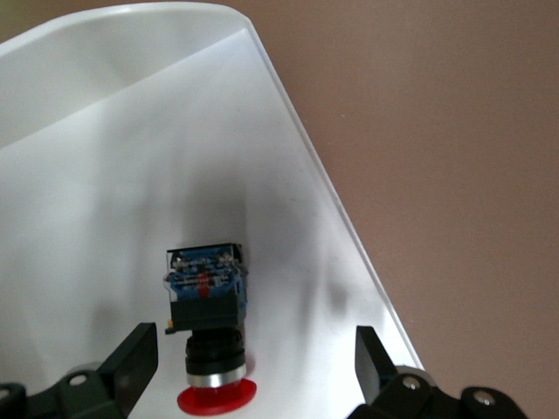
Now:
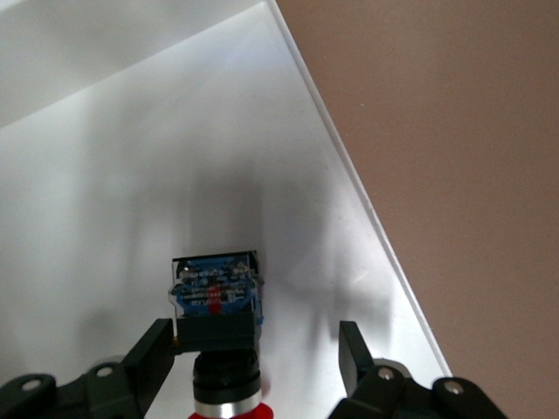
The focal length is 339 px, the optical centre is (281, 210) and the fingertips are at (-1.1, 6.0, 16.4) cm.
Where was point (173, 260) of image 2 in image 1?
[167, 251]
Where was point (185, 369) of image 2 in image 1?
[180, 347]
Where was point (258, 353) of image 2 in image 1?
[242, 333]
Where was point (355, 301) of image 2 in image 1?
[330, 288]
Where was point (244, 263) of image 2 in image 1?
[228, 253]
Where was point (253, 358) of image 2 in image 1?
[238, 337]
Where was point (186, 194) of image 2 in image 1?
[178, 196]
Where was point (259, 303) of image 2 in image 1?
[244, 290]
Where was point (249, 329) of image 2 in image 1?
[233, 310]
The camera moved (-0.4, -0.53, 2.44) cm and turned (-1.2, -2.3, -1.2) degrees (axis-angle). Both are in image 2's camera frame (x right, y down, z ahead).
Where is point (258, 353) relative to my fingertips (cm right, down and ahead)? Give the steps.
In image 1: (242, 333)
Lens distortion: small
Without the rotation = (242, 333) rotated by (1.2, 2.3, 1.2) degrees = (254, 324)
Disparity in y = 324 - 353 = -29 px
Pixels from centre = 324 - 210 = 114 px
Depth = (focal length × move down - pixels from centre × move ahead) / disparity = (339 × (-0.53) - 114 × 2.44) / (-29) = (-179.67 - 278.16) / (-29) = -457.83 / (-29) = 15.8 cm
Right of the camera = (x - centre x) × depth / focal length = (258 - 281) × 15.8 / 339 = -1.1 cm
Down from the camera = (y - centre y) × depth / focal length = (353 - 210) × 15.8 / 339 = 6.7 cm
From the fingertips = (right, down, depth) - fingertips = (-1.1, 6.7, 15.8) - (-1.1, 6.0, 16.4) = (0.0, 0.7, -0.6) cm
Between the fingers? yes
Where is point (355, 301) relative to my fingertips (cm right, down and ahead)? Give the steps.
In image 1: (330, 288)
Lens distortion: small
Without the rotation = (330, 288) rotated by (1.2, 2.3, 1.2) degrees = (342, 282)
Disparity in y = 282 - 301 = -19 px
Pixels from centre = 282 - 210 = 72 px
Depth = (focal length × move down - pixels from centre × move ahead) / disparity = (339 × (-0.53) - 72 × 2.44) / (-19) = (-179.67 - 175.68) / (-19) = -355.35 / (-19) = 18.7 cm
Right of the camera = (x - centre x) × depth / focal length = (355 - 281) × 18.7 / 339 = 4.1 cm
Down from the camera = (y - centre y) × depth / focal length = (301 - 210) × 18.7 / 339 = 5.0 cm
From the fingertips = (right, down, depth) - fingertips = (4.1, 5.0, 18.7) - (-1.1, 6.0, 16.4) = (5.2, -1.0, 2.3) cm
Between the fingers? no
